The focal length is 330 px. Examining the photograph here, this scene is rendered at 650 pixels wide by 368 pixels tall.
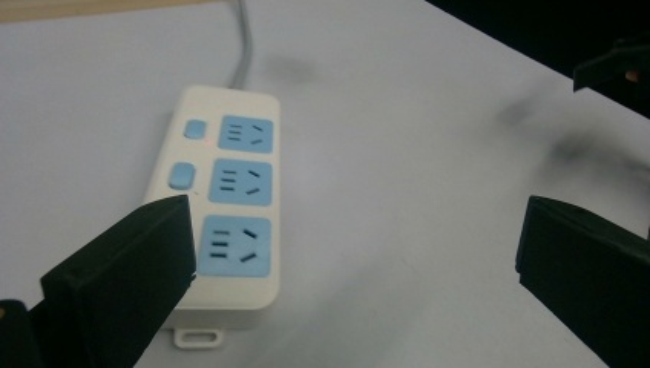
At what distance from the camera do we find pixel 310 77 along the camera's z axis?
1.107 ft

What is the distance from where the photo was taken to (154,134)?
0.793 ft

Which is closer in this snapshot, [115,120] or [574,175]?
[115,120]

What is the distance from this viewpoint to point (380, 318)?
0.190 metres

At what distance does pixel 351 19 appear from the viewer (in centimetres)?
45.3

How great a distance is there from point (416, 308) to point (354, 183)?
9.9 centimetres

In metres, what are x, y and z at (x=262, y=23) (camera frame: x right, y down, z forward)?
(-0.073, -0.188, 0.389)

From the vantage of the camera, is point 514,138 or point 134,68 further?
point 514,138

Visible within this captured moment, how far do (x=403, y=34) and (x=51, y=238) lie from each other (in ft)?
1.473

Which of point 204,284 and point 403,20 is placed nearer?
point 204,284

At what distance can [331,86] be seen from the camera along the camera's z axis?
33.5cm

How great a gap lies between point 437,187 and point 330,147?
9.4cm

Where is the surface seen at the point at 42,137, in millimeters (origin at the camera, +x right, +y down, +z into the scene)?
(-187, -31, 218)

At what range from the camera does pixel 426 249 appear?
0.230 metres

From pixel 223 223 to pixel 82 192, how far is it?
9.9 cm

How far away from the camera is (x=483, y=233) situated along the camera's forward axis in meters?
0.252

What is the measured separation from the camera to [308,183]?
24.4 centimetres
